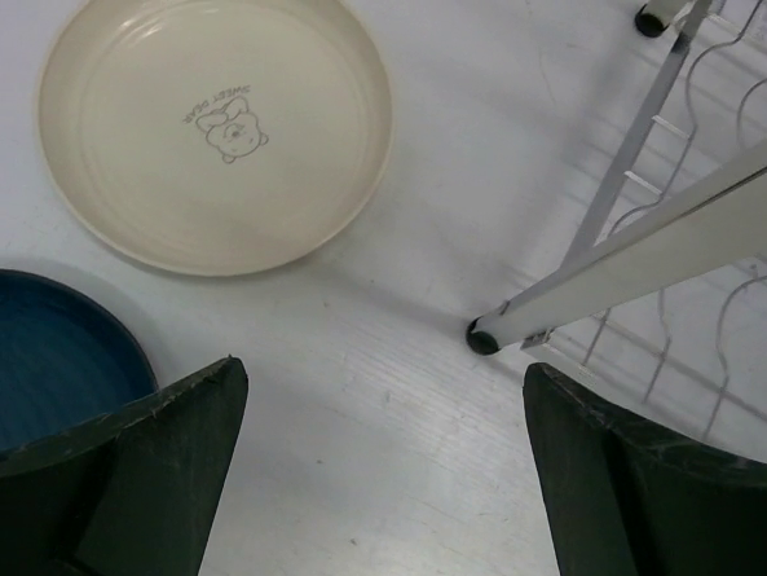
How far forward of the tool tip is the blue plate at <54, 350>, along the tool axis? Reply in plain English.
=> 2.9in forward.
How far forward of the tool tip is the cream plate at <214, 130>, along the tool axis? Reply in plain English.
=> 7.8in forward.
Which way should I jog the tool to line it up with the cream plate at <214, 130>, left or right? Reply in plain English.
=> Left, as far as I can tell.
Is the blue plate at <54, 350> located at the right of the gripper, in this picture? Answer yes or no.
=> No
